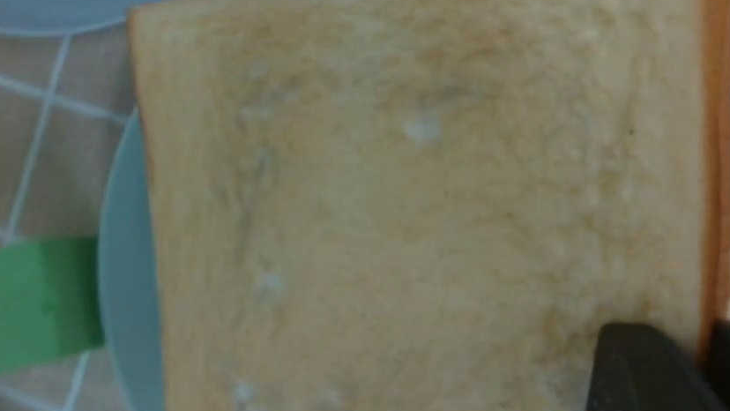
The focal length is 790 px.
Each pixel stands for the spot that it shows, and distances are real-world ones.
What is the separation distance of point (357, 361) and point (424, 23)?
5.6 cm

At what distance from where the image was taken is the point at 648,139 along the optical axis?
0.383 ft

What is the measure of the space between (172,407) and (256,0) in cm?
7.2

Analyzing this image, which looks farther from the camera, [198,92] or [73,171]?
[73,171]

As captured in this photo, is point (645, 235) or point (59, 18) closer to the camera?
point (645, 235)

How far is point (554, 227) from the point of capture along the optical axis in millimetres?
121

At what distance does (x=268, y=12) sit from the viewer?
130 mm

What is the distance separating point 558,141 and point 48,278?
0.506 ft

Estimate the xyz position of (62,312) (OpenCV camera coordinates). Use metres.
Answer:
(-0.083, 0.029, 0.220)

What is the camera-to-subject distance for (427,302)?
5.02 inches

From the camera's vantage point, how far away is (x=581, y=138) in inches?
4.70

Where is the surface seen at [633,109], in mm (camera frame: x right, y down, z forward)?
(39, -14, 117)

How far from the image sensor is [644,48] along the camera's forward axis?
0.116 meters

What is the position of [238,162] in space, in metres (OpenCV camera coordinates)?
(-0.021, -0.007, 0.134)

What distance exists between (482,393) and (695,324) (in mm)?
34

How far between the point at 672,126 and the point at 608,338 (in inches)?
1.26

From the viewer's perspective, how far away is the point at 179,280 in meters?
0.139

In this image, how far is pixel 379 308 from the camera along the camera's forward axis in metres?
0.130

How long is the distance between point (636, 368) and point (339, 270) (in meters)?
0.049

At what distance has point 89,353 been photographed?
25.2cm

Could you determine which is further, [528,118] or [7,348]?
[7,348]
